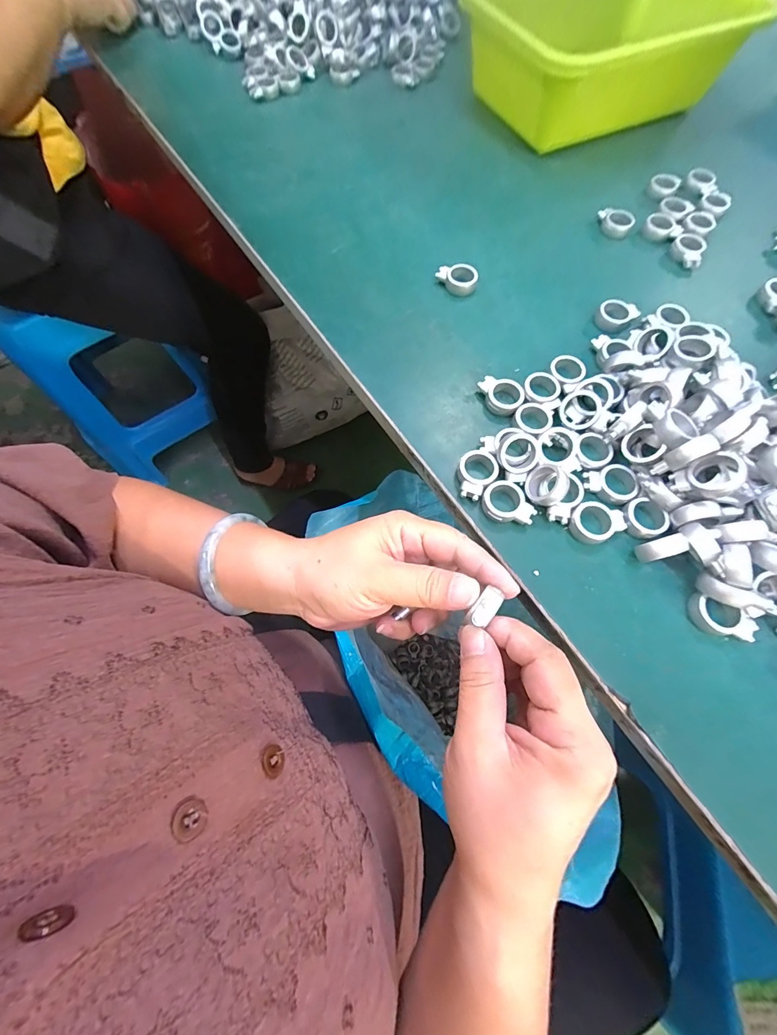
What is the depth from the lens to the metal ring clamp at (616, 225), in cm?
35.2
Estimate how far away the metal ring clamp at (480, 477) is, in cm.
25.3
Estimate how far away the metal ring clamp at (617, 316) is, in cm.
30.7
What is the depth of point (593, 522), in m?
0.233
